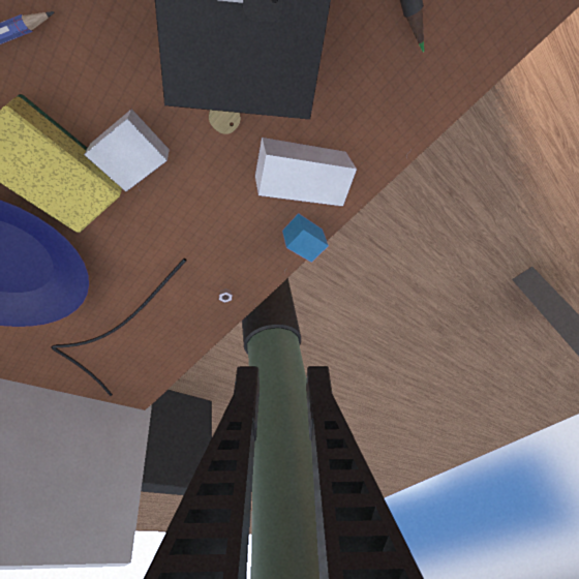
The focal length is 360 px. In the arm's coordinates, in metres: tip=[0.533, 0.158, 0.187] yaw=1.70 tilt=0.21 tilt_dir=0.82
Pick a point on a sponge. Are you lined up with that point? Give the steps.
Sponge: at (51, 166)
Going straight down, the gripper lands at: (242, 124)
Gap right in the picture ≈ -0.166 m
Gap up in the picture ≈ -0.016 m
Picture right, in the arm's axes = (cos(yaw), sin(yaw)) = (cos(1.70), sin(1.70)) = (-0.129, 0.992)
Picture up, in the arm's axes = (-sin(yaw), cos(yaw)) = (-0.992, -0.129)
Move = gap right · picture right + gap up · picture up = -0.166 · (-0.129, 0.992) + (-0.016) · (-0.992, -0.129) = (0.037, -0.163) m
Goal = tip + move = (0.533, 0.158) + (0.037, -0.163) = (0.570, -0.005) m
Distance to move = √(0.037² + (-0.163)²) = 0.167 m
Lined up (within 0.02 m)? 0.167 ≥ 0.02, so no
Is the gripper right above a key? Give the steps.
Key: at (223, 121)
Going straight down, the gripper lands at: (242, 124)
Gap right in the picture ≈ -0.017 m
Gap up in the picture ≈ 0.004 m
Picture right, in the arm's axes = (cos(yaw), sin(yaw)) = (cos(1.70), sin(1.70)) = (-0.129, 0.992)
Picture up, in the arm's axes = (-sin(yaw), cos(yaw)) = (-0.992, -0.129)
Move = gap right · picture right + gap up · picture up = -0.017 · (-0.129, 0.992) + 0.004 · (-0.992, -0.129) = (-0.002, -0.017) m
Goal = tip + move = (0.533, 0.158) + (-0.002, -0.017) = (0.531, 0.141) m
Distance to move = √((-0.002)² + (-0.017)²) = 0.017 m
Lined up (within 0.02 m)? 0.017 < 0.02, so yes
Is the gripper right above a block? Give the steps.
Block: at (303, 173)
Going straight down, the gripper lands at: (242, 124)
Gap right in the picture ≈ 0.052 m
Gap up in the picture ≈ -0.033 m
Picture right, in the arm's axes = (cos(yaw), sin(yaw)) = (cos(1.70), sin(1.70)) = (-0.129, 0.992)
Picture up, in the arm's axes = (-sin(yaw), cos(yaw)) = (-0.992, -0.129)
Move = gap right · picture right + gap up · picture up = 0.052 · (-0.129, 0.992) + (-0.033) · (-0.992, -0.129) = (0.026, 0.056) m
Goal = tip + move = (0.533, 0.158) + (0.026, 0.056) = (0.559, 0.214) m
Distance to move = √(0.026² + 0.056²) = 0.062 m
Lined up (within 0.02 m)? 0.062 ≥ 0.02, so no
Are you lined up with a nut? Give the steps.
Nut: at (225, 297)
Going straight down, the gripper lands at: (242, 124)
Gap right in the picture ≈ -0.041 m
Gap up in the picture ≈ -0.225 m
Picture right, in the arm's axes = (cos(yaw), sin(yaw)) = (cos(1.70), sin(1.70)) = (-0.129, 0.992)
Picture up, in the arm's axes = (-sin(yaw), cos(yaw)) = (-0.992, -0.129)
Move = gap right · picture right + gap up · picture up = -0.041 · (-0.129, 0.992) + (-0.225) · (-0.992, -0.129) = (0.228, -0.012) m
Goal = tip + move = (0.533, 0.158) + (0.228, -0.012) = (0.761, 0.146) m
Distance to move = √(0.228² + (-0.012)²) = 0.228 m
Lined up (within 0.02 m)? 0.228 ≥ 0.02, so no
